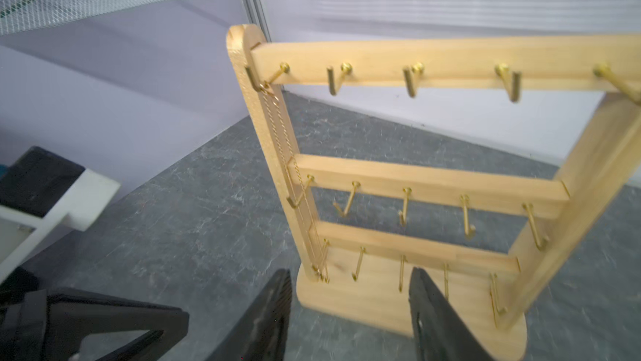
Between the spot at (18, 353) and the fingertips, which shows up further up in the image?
The fingertips
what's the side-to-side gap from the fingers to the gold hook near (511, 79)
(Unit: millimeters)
71 mm right
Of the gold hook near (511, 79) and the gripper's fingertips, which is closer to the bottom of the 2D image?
The gripper's fingertips
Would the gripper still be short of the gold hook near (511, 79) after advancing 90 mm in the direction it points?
No
